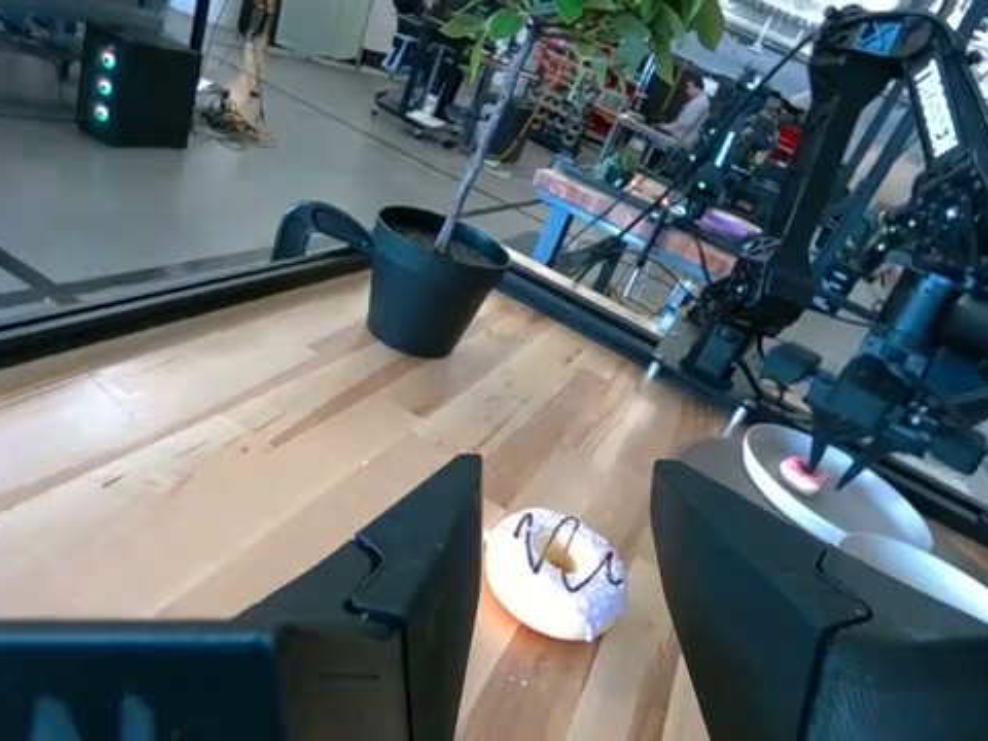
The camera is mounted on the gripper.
What distance is the donut near 554,575 from the robot's fingertips? 27.8 cm
